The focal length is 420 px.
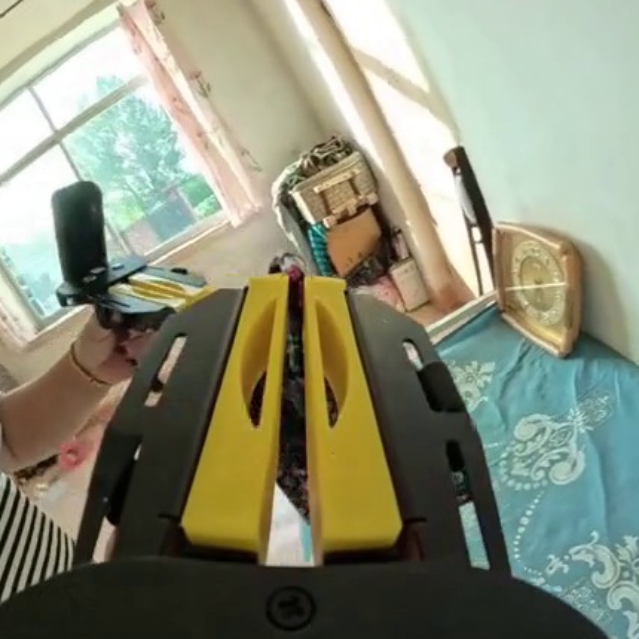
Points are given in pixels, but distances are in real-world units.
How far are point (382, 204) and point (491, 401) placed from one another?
1.800 meters

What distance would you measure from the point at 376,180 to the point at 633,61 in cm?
206.2

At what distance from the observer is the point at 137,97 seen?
3018 mm

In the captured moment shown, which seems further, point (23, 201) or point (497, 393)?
point (23, 201)

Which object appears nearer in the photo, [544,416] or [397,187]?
[544,416]

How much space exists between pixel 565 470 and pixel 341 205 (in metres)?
2.028

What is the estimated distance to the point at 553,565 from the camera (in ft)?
2.318

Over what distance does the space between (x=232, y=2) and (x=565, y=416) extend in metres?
3.466

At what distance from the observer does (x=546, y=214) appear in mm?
1046

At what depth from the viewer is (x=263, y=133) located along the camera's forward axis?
118.52 inches

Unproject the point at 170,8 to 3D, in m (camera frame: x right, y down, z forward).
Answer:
(-1.171, -2.480, 2.631)

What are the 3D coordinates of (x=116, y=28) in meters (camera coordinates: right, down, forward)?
(-1.726, -2.485, 2.784)

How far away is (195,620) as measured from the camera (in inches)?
1.77

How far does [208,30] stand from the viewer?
107.10 inches

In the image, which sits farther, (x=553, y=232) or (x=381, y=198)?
(x=381, y=198)

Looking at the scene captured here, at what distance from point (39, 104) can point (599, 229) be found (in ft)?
13.643

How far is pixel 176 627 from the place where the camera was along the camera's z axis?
0.144 ft

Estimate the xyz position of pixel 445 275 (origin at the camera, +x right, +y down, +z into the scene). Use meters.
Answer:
(0.761, -0.258, 2.459)

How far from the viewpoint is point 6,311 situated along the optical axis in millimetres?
3303

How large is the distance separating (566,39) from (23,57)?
403.8 centimetres

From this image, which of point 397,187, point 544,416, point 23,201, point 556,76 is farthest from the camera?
point 23,201

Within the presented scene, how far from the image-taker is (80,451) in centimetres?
356.5

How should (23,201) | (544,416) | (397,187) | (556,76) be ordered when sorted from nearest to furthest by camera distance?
(556,76)
(544,416)
(397,187)
(23,201)
